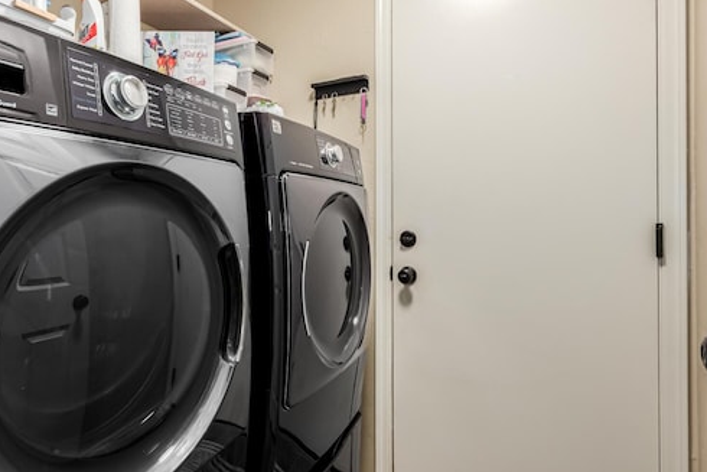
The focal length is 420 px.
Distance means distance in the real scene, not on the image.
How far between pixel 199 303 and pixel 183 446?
0.24 meters

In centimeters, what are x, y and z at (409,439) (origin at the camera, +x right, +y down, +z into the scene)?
(22, 82, 176)

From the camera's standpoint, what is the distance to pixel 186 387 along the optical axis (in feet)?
2.46

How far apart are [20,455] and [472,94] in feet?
5.34

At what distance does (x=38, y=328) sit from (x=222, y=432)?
1.24 feet

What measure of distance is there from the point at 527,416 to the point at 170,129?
1530 millimetres

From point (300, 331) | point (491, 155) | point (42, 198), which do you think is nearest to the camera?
point (42, 198)

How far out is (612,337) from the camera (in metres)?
1.48

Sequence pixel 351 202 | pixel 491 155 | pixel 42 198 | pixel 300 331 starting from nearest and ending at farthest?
pixel 42 198, pixel 300 331, pixel 351 202, pixel 491 155

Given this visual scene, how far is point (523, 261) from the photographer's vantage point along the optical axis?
62.0 inches

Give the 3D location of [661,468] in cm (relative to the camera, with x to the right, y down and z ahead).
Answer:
(95, 72, 143)

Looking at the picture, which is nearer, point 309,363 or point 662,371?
point 309,363

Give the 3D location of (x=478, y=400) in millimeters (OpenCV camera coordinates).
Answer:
(460, 613, 1654)

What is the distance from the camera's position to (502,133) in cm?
158

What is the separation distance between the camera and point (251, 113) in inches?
38.4

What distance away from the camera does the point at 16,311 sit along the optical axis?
20.0 inches

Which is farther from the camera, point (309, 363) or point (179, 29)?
point (179, 29)

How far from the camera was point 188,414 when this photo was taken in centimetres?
73

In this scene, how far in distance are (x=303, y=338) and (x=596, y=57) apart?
135 centimetres

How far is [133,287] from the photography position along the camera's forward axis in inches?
26.1

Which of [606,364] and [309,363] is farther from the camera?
[606,364]

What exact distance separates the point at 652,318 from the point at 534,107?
2.57 ft

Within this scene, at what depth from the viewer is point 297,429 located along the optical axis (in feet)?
3.32
